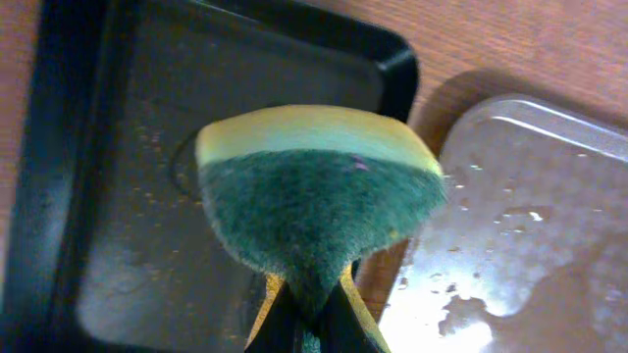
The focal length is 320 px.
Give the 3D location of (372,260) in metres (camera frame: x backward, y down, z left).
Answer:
(-0.231, 0.060, -0.041)

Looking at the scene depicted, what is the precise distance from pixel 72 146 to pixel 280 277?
18.1cm

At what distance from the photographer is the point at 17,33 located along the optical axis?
0.185 metres

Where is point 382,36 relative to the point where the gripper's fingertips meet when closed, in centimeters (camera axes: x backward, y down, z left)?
(-7.7, -11.0, -3.7)

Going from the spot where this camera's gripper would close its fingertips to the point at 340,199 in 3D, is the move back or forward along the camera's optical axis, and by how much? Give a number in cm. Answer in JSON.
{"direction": "back", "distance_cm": 2.1}

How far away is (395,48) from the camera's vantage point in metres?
0.177

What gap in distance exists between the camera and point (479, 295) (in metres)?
0.244

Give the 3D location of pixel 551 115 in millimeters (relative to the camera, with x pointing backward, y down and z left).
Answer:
(-224, -44, -168)

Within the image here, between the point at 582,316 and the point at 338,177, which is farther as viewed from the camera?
the point at 582,316

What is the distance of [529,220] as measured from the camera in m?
0.238

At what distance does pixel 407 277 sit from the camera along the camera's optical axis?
0.235 metres

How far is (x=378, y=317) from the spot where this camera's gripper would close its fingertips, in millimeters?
167

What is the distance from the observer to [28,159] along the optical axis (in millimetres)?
165

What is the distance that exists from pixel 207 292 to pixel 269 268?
167mm

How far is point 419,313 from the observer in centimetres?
24.1

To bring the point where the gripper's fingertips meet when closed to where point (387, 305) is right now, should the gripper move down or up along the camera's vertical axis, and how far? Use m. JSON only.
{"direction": "down", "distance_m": 0.062}

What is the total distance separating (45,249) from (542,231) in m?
0.341

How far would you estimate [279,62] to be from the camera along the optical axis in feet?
0.661

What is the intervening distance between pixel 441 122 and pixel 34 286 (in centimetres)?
28.0

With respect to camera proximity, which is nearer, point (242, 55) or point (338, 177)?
point (338, 177)

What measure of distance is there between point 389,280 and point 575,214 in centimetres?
15.2

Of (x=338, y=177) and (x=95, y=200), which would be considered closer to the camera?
(x=338, y=177)

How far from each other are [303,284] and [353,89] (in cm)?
15.8

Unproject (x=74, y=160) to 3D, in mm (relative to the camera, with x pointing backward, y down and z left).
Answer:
(-193, -10, 148)

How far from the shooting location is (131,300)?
0.715ft

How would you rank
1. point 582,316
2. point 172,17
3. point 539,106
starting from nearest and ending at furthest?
point 172,17 < point 539,106 < point 582,316

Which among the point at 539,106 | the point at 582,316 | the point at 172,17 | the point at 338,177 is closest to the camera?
the point at 338,177
